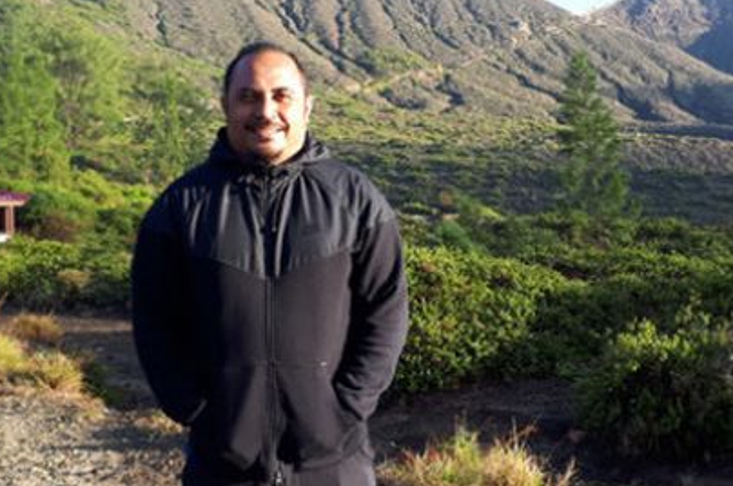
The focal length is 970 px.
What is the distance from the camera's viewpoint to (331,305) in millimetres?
2463

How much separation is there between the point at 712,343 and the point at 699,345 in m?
0.08

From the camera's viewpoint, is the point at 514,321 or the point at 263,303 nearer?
the point at 263,303

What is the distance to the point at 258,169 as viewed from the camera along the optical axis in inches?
99.3

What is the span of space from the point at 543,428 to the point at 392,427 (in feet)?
3.86

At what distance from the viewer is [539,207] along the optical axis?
47.8 metres

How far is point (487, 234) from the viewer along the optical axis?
22782 mm

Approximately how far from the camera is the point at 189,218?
2440 mm

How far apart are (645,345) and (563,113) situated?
36.5m

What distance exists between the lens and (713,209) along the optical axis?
151 ft

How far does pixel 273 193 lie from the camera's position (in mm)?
2504

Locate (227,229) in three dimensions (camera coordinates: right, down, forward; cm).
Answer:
(-34, -3, 242)

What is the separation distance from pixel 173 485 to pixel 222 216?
382 centimetres

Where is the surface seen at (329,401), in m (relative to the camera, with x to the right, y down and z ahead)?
(-0.09, 0.39, 2.44)

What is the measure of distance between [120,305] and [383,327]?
469 inches

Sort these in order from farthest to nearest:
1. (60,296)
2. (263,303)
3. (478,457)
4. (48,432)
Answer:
(60,296)
(48,432)
(478,457)
(263,303)

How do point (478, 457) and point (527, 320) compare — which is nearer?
point (478, 457)

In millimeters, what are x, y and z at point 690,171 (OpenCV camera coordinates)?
(19001, -4198, 55752)

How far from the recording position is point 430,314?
8269mm

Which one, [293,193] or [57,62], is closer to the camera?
[293,193]

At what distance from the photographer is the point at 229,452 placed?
92.6 inches

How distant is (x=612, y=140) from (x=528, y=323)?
31.9m

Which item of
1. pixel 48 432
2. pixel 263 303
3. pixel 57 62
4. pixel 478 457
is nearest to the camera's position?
pixel 263 303
